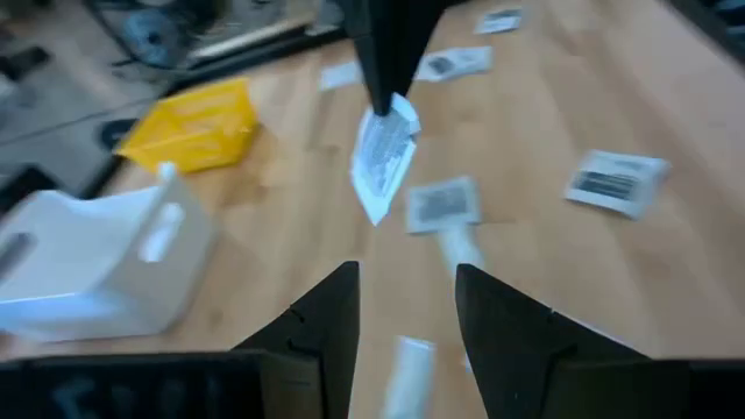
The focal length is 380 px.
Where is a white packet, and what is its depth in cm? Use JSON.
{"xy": [617, 179], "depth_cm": 27.0}
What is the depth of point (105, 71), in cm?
344.5
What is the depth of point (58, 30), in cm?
325.0
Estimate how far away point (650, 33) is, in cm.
37.3
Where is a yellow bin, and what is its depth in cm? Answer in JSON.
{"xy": [187, 115], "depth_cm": 52.9}
